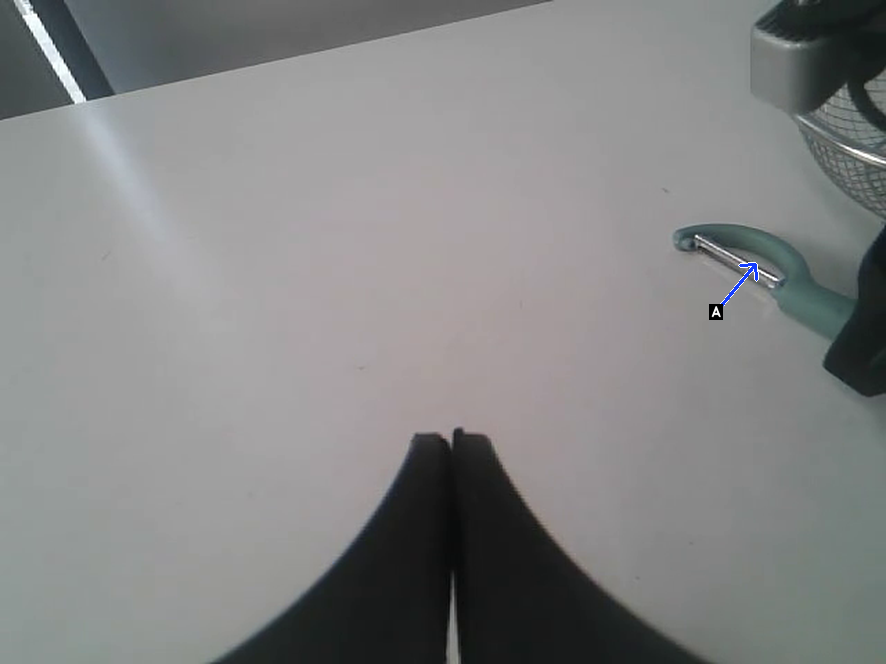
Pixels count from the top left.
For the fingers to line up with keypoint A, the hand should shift 15.4 cm to the right.
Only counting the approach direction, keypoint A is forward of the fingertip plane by 22.4 cm.
